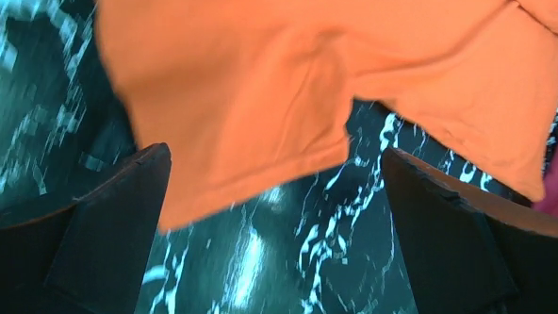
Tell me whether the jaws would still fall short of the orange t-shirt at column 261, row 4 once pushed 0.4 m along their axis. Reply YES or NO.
NO.

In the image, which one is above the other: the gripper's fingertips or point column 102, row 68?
Point column 102, row 68.

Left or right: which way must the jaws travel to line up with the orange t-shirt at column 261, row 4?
Left.

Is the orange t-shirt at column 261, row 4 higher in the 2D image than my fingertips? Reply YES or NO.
YES.

